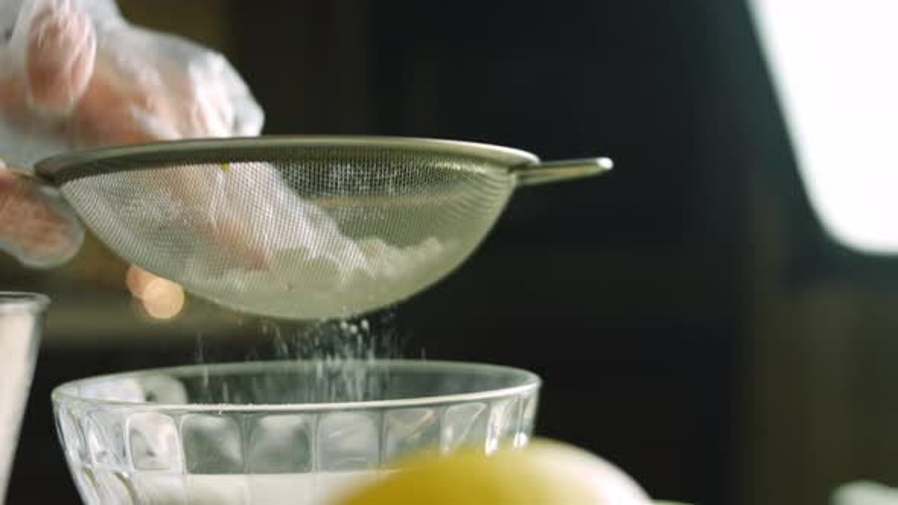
Quick sanity check: the sieve metal rim at (259, 154) more than 100 cm out from the camera?
No
What is the depth value of the stainless steel sieve, in centimeters? Tell me briefly.
Roughly 62 cm from the viewpoint.
What distance separates the spot at (344, 346) from the camera, in centimeters? Answer in a sentence.
It's 63 cm away.
From the camera, how far is the spot at (162, 210), in centimeters? Tell me briefly.
61 cm from the camera.
Compute the depth of the spot at (61, 63) in camera coordinates. I need it in centimeters. Answer in a sentence.
It's roughly 58 cm from the lens.
